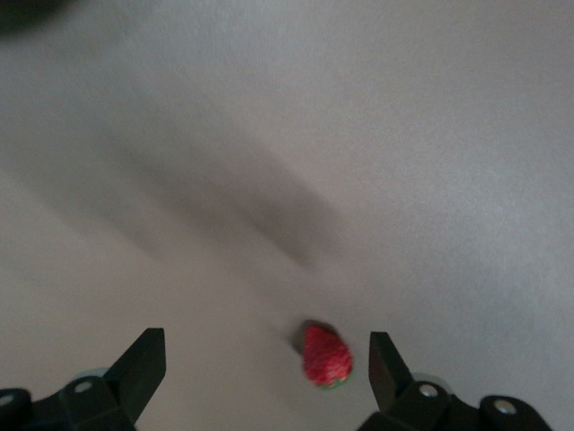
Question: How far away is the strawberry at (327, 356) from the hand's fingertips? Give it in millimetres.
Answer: 59mm

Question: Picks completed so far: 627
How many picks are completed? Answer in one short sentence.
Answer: 627 picks have been completed.

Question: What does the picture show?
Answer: A small red strawberry-like object lies on a plain pale surface near two black gripper fingers.

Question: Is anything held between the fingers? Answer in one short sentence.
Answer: No, the fingers are apart and not holding anything.

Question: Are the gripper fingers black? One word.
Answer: Yes

